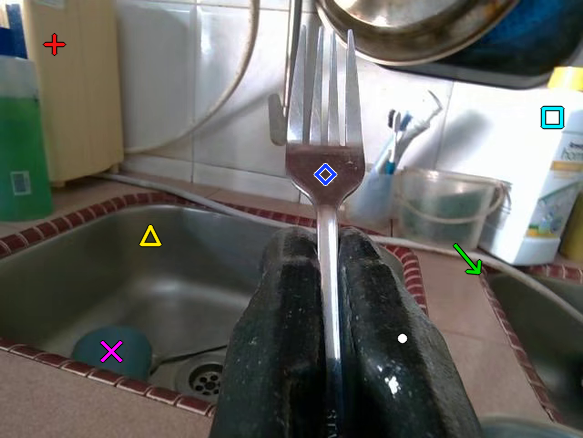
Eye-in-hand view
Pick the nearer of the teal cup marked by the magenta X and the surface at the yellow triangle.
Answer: the teal cup marked by the magenta X
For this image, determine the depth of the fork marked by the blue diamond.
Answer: 11.4 cm
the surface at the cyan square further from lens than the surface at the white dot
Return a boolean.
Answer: true
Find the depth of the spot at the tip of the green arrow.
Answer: 42.4 cm
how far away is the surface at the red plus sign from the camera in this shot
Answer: 44.6 cm
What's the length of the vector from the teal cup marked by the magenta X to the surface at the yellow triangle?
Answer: 20.8 cm
